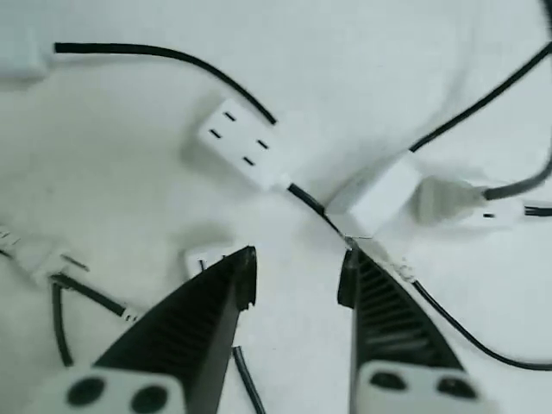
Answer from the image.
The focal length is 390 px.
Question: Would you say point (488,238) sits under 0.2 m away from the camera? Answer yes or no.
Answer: no

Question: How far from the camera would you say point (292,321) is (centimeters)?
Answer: About 22.8 cm.

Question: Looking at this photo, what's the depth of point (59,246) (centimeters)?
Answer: Looks like 21.8 cm.

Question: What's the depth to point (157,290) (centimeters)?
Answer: Around 22.1 cm.

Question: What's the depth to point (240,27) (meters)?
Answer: Point (240,27) sits about 0.231 m away.

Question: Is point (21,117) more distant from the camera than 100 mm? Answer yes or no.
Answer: yes

